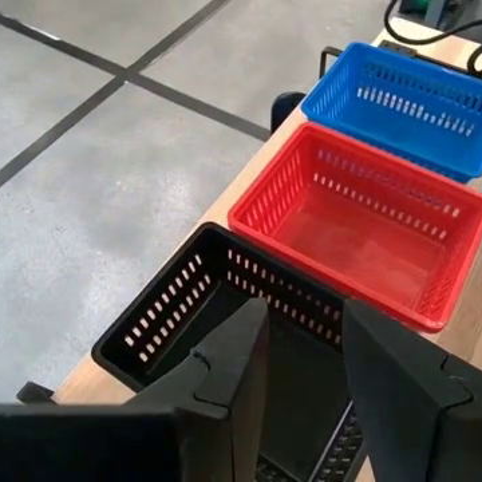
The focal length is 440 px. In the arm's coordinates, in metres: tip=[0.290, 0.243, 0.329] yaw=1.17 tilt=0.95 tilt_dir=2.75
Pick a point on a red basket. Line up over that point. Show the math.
Red basket: at (379, 225)
Going straight down, the gripper lands at: (295, 456)
Gap right in the picture ≈ 0.078 m
Gap up in the picture ≈ 0.182 m
Picture right, in the arm's axes = (cos(yaw), sin(yaw)) = (cos(1.17), sin(1.17)) = (0.390, 0.921)
Picture up, in the arm's axes = (-sin(yaw), cos(yaw)) = (-0.921, 0.390)
Move = gap right × picture right + gap up × picture up = 0.078 × (0.390, 0.921) + 0.182 × (-0.921, 0.390) = (-0.137, 0.143) m
Goal = tip + move = (0.290, 0.243) + (-0.137, 0.143) = (0.153, 0.386) m
Distance to move = √((-0.137)² + 0.143²) = 0.198 m
Lined up to begin with (within 0.02 m)? 0.198 ≥ 0.02, so no
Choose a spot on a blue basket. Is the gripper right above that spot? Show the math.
Blue basket: at (399, 85)
Going straight down, the gripper lands at: (295, 456)
Gap right in the picture ≈ 0.124 m
Gap up in the picture ≈ 0.368 m
Picture right, in the arm's axes = (cos(yaw), sin(yaw)) = (cos(1.17), sin(1.17)) = (0.390, 0.921)
Picture up, in the arm's axes = (-sin(yaw), cos(yaw)) = (-0.921, 0.390)
Move = gap right × picture right + gap up × picture up = 0.124 × (0.390, 0.921) + 0.368 × (-0.921, 0.390) = (-0.291, 0.258) m
Goal = tip + move = (0.290, 0.243) + (-0.291, 0.258) = (-0.001, 0.501) m
Distance to move = √((-0.291)² + 0.258²) = 0.389 m
Lined up (within 0.02 m)? 0.389 ≥ 0.02, so no
